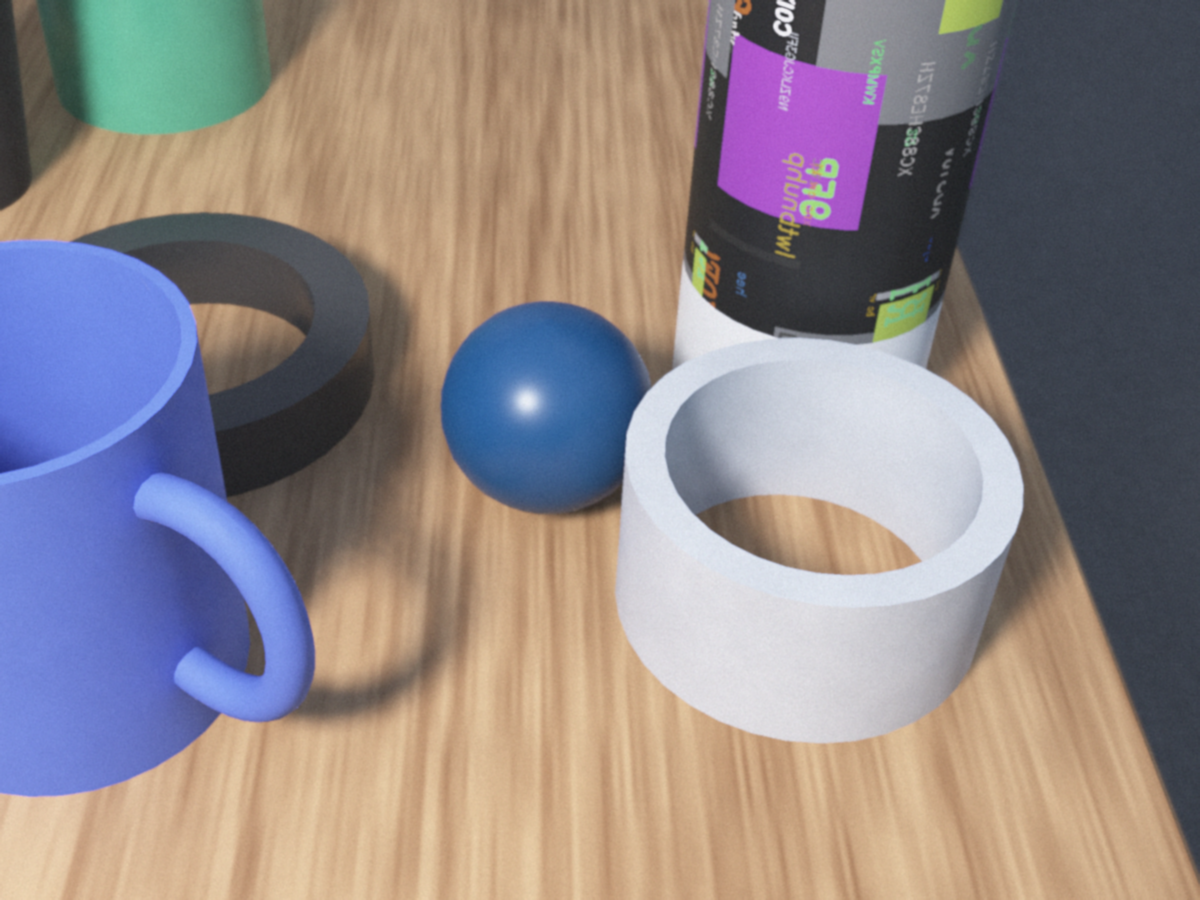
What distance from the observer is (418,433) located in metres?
0.42

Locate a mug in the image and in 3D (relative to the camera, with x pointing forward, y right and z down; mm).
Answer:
[103,543], at (285, -97, 18)

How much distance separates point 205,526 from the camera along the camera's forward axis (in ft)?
0.91

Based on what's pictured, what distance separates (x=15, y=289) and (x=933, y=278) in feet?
0.76

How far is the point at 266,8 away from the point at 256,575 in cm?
40.6

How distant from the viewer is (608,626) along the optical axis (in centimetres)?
37.0

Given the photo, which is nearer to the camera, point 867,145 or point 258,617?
point 258,617

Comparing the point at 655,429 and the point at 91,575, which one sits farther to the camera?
the point at 655,429

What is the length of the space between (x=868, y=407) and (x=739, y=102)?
0.09m

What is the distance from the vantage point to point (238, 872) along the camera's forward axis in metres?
0.31

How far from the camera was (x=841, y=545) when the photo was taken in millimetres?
395

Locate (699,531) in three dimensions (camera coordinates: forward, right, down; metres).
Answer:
(0.328, 0.022, 0.018)

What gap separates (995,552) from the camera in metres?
0.33

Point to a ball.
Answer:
(543, 406)

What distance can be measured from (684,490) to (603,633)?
0.05 m

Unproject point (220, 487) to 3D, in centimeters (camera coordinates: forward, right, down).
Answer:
(32.2, -8.4, 0.8)

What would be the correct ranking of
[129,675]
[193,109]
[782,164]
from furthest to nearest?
[193,109], [782,164], [129,675]

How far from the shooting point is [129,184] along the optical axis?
0.51m

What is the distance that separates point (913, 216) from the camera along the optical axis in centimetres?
37.1
